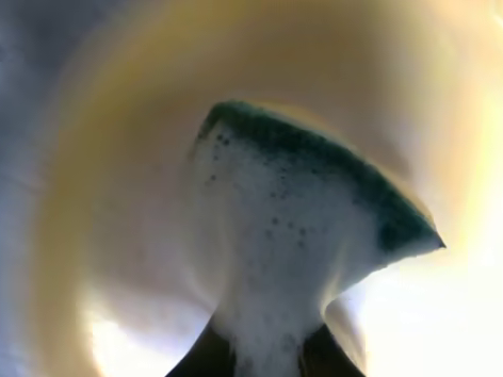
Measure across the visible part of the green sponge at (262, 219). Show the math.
Real span ≈ 5.5 cm
Edge pixels: (194, 144), (333, 299)
Span in pixels = √((333 − 194)² + (299 − 144)²) = 208 px
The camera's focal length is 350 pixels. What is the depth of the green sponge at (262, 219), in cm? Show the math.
Depth = focal length × real span / span in pixels = 350 × 5.5 / 208 = 9.3 cm
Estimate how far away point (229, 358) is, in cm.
6.5
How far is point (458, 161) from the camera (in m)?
0.110
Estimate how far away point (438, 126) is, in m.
0.107
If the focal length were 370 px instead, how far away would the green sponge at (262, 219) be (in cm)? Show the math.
Depth = focal length × real span / span in pixels = 370 × 5.5 / 208 = 9.8 cm
